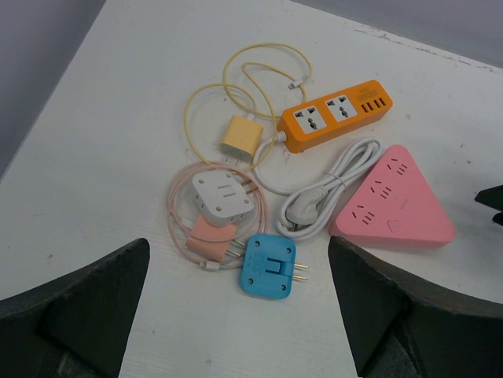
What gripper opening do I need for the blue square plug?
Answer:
The span of the blue square plug from edge to edge is 0.056m.
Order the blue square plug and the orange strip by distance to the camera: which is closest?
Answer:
In the comparison between the blue square plug and the orange strip, the closer to the camera is the blue square plug.
